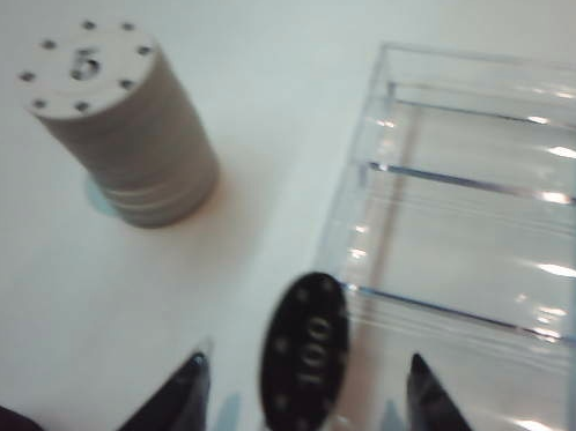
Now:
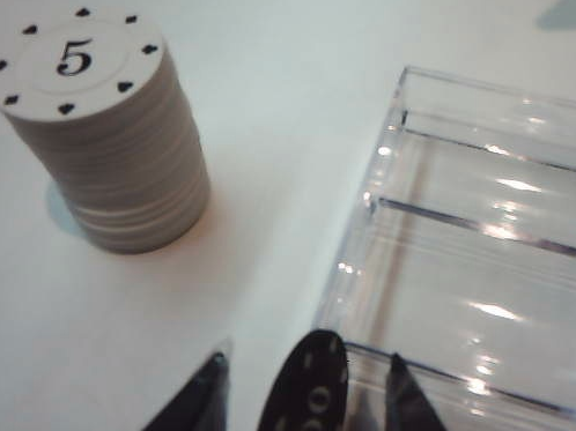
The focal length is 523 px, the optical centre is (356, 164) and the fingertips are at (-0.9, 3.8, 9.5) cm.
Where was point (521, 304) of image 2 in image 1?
[503, 246]
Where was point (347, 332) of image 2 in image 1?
[347, 279]
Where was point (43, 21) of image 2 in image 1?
[58, 37]
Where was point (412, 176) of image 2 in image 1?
[402, 142]
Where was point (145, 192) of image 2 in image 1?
[156, 174]
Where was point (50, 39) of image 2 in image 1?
[64, 51]
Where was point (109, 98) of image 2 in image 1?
[115, 95]
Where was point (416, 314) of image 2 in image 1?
[411, 261]
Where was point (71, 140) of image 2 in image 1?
[89, 132]
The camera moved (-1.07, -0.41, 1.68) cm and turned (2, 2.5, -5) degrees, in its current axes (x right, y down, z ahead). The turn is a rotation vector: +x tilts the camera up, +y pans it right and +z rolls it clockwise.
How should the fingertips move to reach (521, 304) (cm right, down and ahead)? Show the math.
In image 1: (503, 246)
Lens distortion: small
Without the rotation = (503, 246) rotated by (-2, -2.5, 5) degrees = (471, 275)
Parallax in x = 471 − 521 = -50 px
Pixels from centre = 471 − 356 = 115 px
Depth = (focal length × move right − pixels from centre × move ahead) ÷ parallax = (523 × (-1.07) − 115 × 1.68) ÷ (-50) = (-559.61 − 193.2) ÷ (-50) = -752.81 ÷ (-50) = 15.1 cm
Right of the camera = (x − centre x) × depth ÷ focal length = (521 − 356) × 15.1 ÷ 523 = 4.8 cm
Down from the camera = (y − centre y) × depth ÷ focal length = (304 − 164) × 15.1 ÷ 523 = 4.0 cm
From the fingertips = (right, down, depth) − fingertips = (4.8, 4.0, 15.1) − (-0.9, 3.8, 9.5) = (5.7, 0.2, 5.6) cm
Between the fingers? no
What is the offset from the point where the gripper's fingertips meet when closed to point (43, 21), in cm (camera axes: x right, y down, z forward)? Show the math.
In image 1: (58, 37)
Lens distortion: small
Without the rotation = (58, 37) rotated by (-2, -2.5, 5) degrees = (42, 26)
Parallax in y = 26 − 21 = 5 px, too small to triangulate
Estimated depth ≈ 12.5 cm
Right of the camera = (x − centre x) × depth ÷ focal length = (43 − 356) × 12.5 ÷ 523 = -7.5 cm
Down from the camera = (y − centre y) × depth ÷ focal length = (21 − 164) × 12.5 ÷ 523 = -3.4 cm
From the fingertips = (right, down, depth) − fingertips = (-7.5, -3.4, 12.5) − (-0.9, 3.8, 9.5) = (-6.6, -7.2, 3.0) cm
Between the fingers? no
